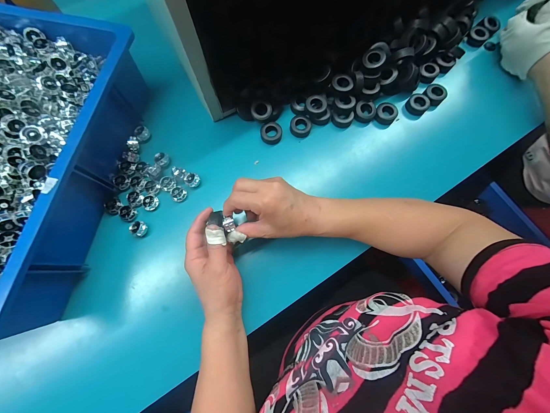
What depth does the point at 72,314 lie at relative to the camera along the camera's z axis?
350 mm

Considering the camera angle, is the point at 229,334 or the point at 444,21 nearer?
the point at 229,334

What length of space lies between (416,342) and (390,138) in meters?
0.35

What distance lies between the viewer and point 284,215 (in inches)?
11.15

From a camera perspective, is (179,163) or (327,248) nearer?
(327,248)

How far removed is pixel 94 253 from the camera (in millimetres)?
368

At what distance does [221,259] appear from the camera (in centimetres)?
29.5

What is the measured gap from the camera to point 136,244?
377mm

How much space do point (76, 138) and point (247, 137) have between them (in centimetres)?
24.0

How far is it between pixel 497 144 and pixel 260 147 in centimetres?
54.1

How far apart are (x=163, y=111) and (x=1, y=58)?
221 millimetres

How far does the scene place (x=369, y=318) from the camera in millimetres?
272

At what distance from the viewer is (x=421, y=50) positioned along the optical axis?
18.57 inches

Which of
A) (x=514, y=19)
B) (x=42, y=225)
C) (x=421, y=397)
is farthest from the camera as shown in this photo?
(x=514, y=19)

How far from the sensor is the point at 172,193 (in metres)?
0.38

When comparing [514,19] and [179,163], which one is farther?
[514,19]

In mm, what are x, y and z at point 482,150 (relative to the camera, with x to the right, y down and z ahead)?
(484, -132, 555)

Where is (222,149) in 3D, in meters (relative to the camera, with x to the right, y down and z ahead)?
(-0.093, -0.102, 0.422)

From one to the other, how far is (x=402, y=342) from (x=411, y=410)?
0.171ft

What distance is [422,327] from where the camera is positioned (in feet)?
0.76

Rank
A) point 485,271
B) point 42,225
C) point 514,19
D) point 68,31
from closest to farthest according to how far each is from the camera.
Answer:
point 485,271 < point 42,225 < point 68,31 < point 514,19

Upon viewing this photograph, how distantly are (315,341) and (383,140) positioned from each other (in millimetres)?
358

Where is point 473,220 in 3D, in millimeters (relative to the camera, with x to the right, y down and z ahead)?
(253, 18, 302)
